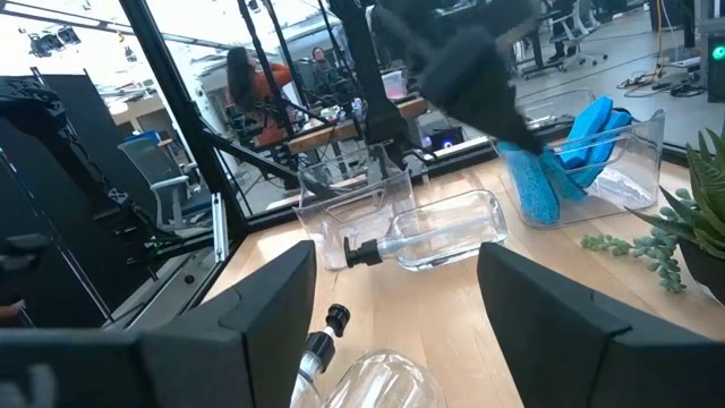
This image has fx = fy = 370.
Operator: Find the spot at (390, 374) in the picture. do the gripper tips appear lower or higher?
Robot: higher
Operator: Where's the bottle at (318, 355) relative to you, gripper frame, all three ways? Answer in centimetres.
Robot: 4.8 cm to the left, then 17.6 cm down, then 15.1 cm forward
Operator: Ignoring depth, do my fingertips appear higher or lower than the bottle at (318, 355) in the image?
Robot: higher
